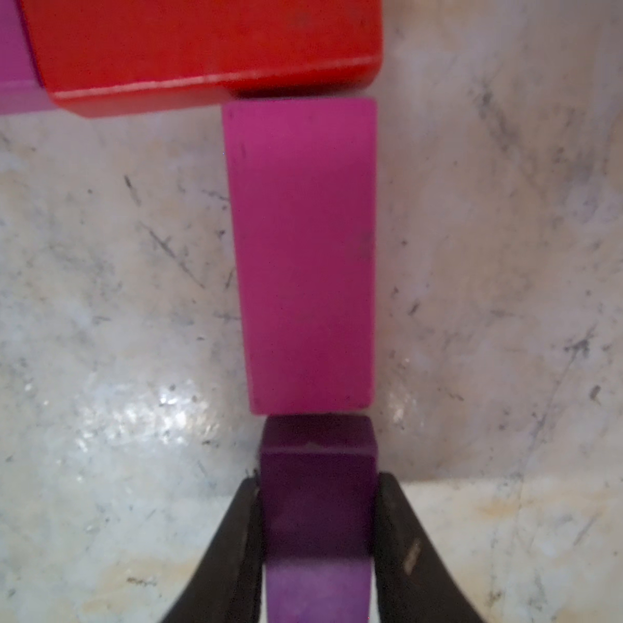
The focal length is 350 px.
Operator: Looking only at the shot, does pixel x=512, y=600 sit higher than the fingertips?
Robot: no
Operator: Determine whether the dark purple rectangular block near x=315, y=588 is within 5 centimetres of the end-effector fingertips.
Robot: yes
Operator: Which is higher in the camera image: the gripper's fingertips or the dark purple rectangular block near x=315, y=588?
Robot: the gripper's fingertips
